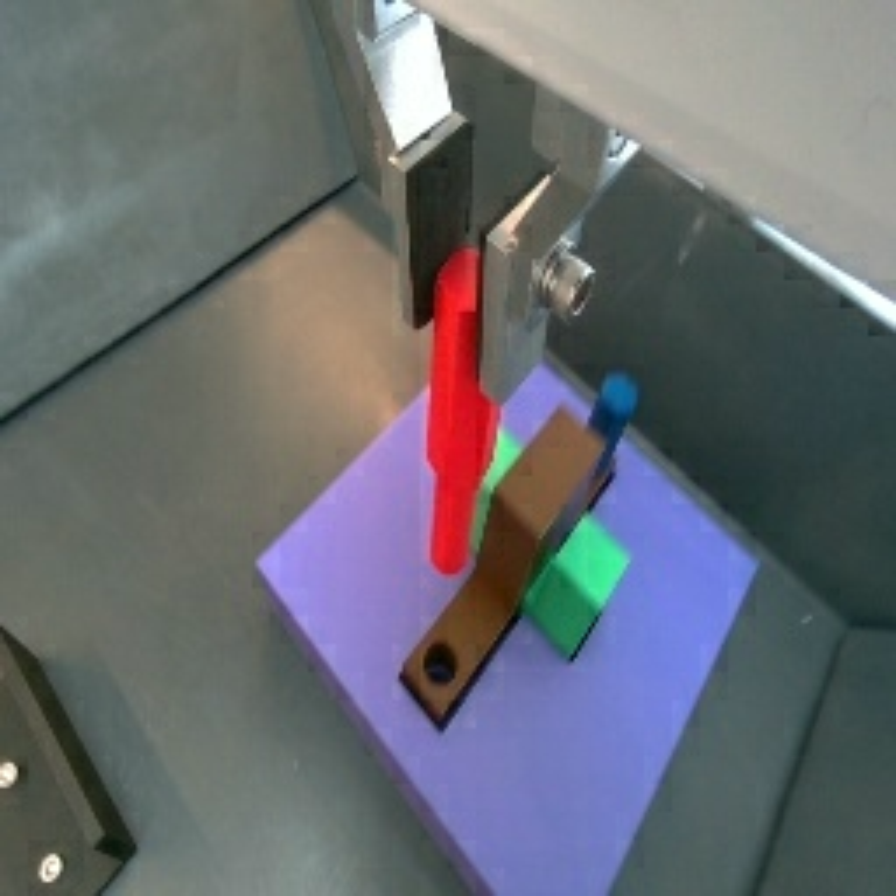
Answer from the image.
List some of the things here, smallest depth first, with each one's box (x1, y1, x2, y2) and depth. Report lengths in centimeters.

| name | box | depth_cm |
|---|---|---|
| brown bracket | [399, 410, 612, 728] | 27.4 |
| green block | [472, 430, 630, 658] | 28.9 |
| purple board | [259, 368, 756, 896] | 29.0 |
| black metal block | [0, 626, 136, 896] | 29.8 |
| blue peg | [588, 371, 640, 476] | 32.1 |

